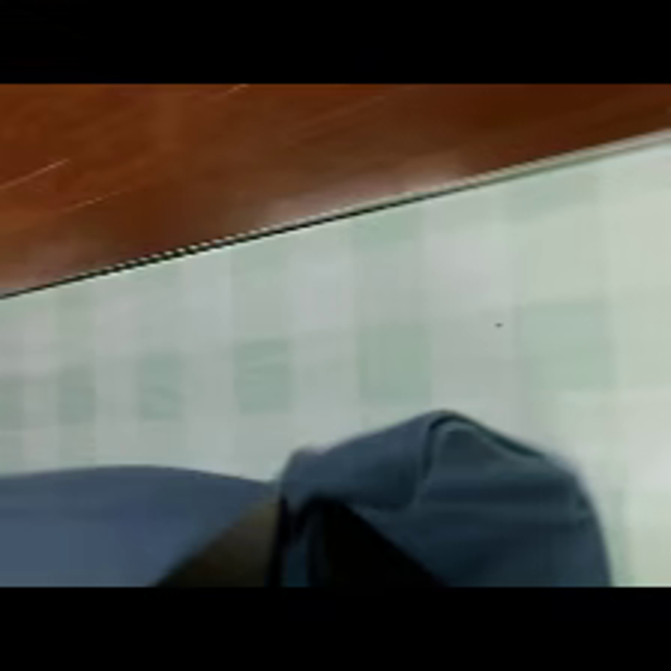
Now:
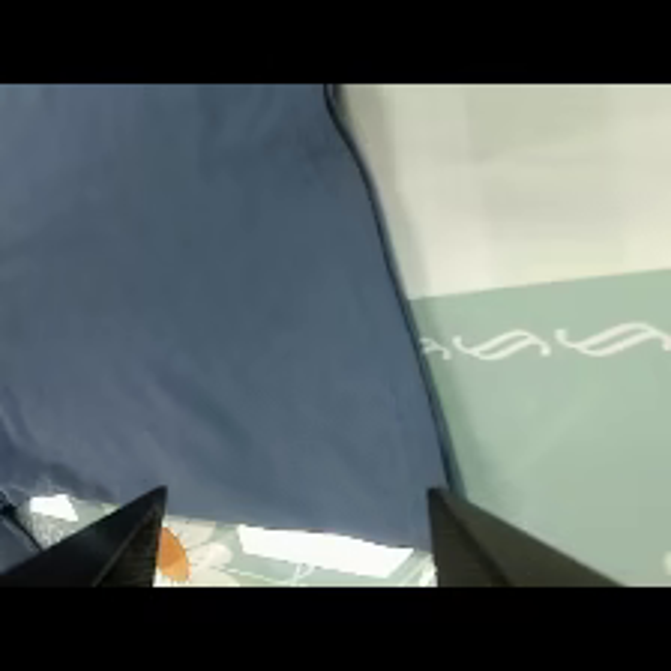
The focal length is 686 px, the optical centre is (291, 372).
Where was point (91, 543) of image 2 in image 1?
on the gripper
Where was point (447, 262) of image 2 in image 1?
out of view
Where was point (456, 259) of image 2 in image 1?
out of view
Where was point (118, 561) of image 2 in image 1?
on the gripper
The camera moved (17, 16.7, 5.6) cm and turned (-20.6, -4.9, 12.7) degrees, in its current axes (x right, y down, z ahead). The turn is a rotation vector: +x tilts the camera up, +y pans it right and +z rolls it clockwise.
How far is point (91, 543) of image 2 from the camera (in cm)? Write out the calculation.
In image 1: it moves with the camera, so can't triangulate
Depth ≈ 15.1 cm
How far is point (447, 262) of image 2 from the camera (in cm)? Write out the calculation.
In image 1: out of view, so can't triangulate
Depth ≈ 23.7 cm
